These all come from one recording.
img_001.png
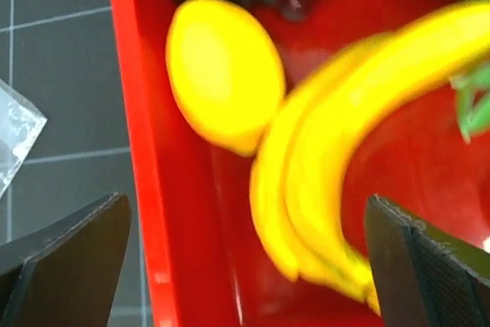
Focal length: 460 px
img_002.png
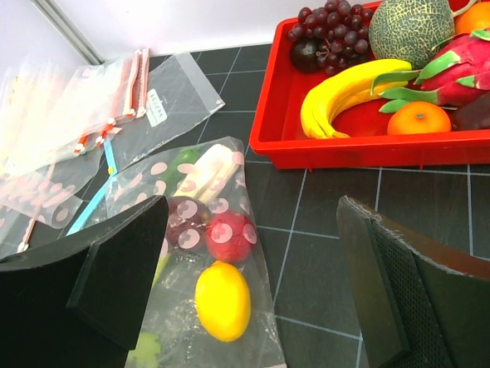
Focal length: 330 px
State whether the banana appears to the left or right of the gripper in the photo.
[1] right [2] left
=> [1] right
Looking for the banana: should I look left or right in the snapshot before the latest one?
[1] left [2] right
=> [2] right
